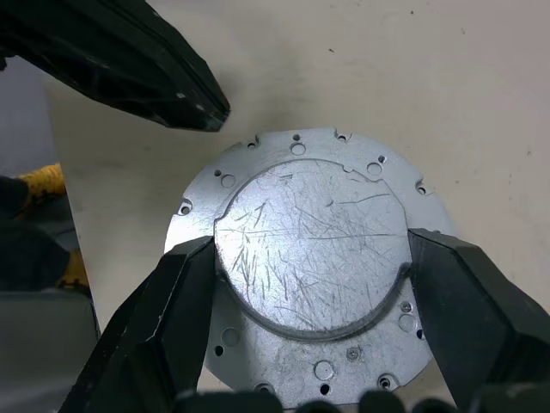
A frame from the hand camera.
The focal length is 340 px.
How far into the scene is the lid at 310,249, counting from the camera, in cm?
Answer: 9.8
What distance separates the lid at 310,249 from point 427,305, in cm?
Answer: 3.4
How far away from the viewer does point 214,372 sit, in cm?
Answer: 9.3
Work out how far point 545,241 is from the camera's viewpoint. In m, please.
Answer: 0.151
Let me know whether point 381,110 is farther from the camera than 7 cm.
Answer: Yes
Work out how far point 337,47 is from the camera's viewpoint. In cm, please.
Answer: 19.1
